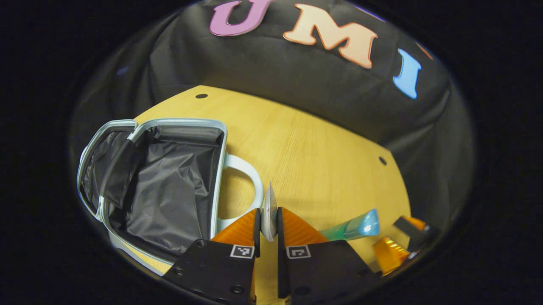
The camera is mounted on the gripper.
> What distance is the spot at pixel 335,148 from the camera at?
About 40.2 cm
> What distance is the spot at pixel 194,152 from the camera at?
About 26.2 cm
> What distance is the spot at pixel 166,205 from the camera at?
About 16.9 cm
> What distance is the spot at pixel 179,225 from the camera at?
About 15.3 cm
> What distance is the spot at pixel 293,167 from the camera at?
About 31.0 cm
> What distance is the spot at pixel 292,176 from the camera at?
About 29.0 cm
